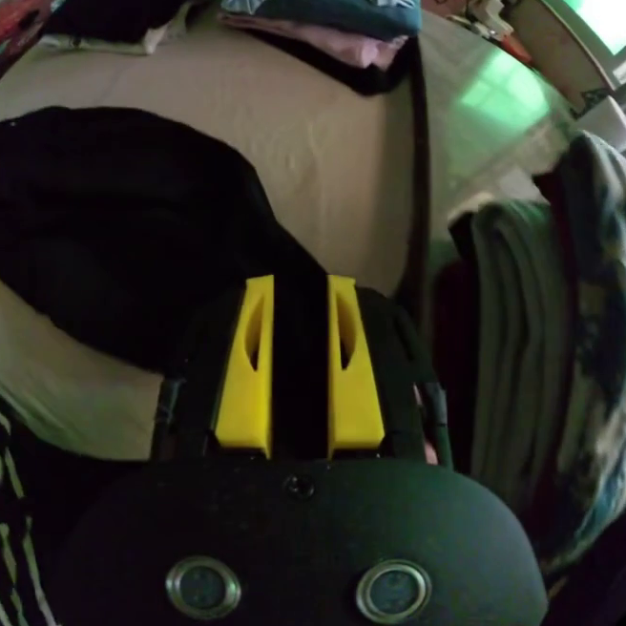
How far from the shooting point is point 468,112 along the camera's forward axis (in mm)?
305

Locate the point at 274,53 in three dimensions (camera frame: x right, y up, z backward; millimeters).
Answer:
(-61, 436, -318)

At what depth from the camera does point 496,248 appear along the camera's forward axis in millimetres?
187

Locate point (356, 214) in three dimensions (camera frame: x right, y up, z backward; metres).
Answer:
(0.057, 0.125, -0.324)

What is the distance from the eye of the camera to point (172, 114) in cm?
29.3

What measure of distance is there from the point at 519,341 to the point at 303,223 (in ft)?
0.85

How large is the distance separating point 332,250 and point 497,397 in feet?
0.77

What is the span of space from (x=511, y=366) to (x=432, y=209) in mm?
189

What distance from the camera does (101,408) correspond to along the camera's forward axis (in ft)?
0.90

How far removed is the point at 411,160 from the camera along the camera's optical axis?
0.34 m

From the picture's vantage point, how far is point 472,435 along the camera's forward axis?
8.41 inches

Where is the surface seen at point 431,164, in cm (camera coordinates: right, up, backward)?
(15.1, 17.9, -28.3)

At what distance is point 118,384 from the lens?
0.28m

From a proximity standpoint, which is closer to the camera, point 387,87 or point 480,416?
point 480,416

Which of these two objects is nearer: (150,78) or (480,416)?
(480,416)

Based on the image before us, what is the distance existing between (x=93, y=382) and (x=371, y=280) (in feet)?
1.26

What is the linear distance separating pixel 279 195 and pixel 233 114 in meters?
0.15

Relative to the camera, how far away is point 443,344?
256 millimetres

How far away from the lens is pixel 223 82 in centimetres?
30.6

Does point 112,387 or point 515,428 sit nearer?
point 515,428
